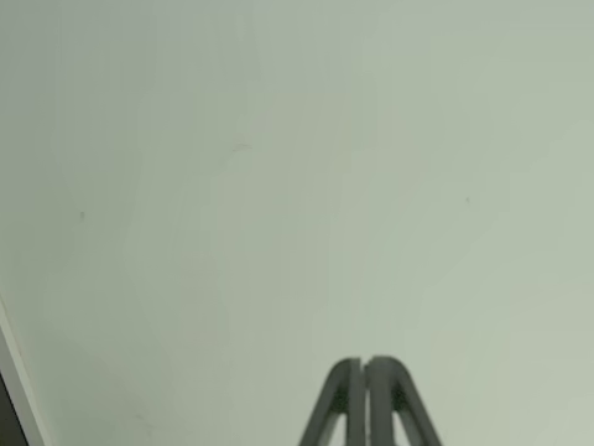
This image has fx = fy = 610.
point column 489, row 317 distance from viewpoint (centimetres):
63.8
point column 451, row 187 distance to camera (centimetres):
58.2
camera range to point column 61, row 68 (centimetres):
59.1
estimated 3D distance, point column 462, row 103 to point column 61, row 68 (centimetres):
36.6
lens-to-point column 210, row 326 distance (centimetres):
69.9
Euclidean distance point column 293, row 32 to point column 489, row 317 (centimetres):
34.9
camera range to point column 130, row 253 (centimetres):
67.1
